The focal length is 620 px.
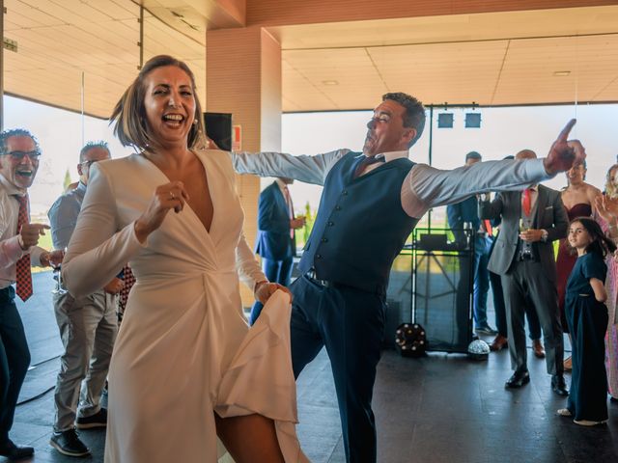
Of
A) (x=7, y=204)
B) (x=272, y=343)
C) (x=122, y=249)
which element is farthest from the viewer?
(x=7, y=204)

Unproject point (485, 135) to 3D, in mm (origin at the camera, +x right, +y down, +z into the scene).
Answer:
(2449, -1335, 8617)

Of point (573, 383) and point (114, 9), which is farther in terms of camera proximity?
point (114, 9)

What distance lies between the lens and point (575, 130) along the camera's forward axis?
8898 mm

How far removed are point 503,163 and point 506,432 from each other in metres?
2.25

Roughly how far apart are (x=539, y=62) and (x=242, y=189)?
453cm

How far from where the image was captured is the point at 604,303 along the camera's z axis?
3947mm

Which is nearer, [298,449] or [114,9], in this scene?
[298,449]

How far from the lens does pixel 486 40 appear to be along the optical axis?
7625mm

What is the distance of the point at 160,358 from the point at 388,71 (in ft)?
27.4

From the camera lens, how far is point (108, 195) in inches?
62.1

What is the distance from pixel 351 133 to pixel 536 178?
8360 millimetres

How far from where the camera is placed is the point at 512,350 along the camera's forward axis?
4.70 meters

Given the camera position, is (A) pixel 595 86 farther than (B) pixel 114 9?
Yes

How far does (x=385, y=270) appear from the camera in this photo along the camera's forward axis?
250cm

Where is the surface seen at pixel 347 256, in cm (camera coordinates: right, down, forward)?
(15, 10, 244)

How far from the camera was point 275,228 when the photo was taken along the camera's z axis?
20.2 ft

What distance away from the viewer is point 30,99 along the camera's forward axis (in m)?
4.82

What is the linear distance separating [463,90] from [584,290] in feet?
24.3

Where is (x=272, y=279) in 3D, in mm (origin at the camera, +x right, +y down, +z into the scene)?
(-371, 490, 6355)

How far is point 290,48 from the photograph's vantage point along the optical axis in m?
7.98

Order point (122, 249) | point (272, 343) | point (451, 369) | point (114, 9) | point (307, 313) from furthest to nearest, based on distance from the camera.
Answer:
point (114, 9), point (451, 369), point (307, 313), point (272, 343), point (122, 249)

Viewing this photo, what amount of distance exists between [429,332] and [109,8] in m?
4.33
